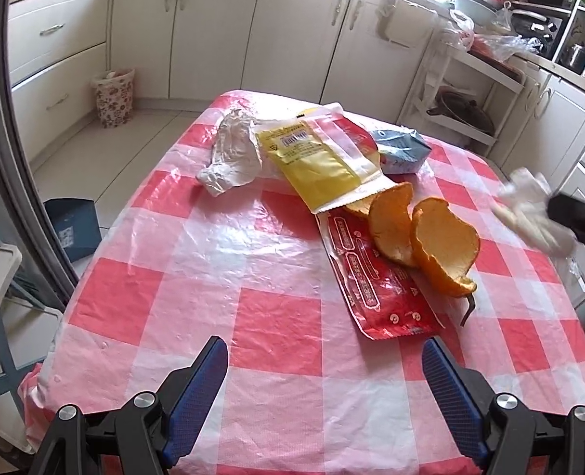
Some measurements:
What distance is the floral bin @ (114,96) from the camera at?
106.8 cm
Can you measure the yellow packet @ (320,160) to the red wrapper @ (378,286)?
12.3 cm
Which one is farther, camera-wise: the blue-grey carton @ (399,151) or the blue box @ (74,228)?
the blue box
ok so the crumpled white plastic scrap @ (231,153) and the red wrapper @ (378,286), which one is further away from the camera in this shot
the crumpled white plastic scrap
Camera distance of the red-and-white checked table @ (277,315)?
18.5 cm
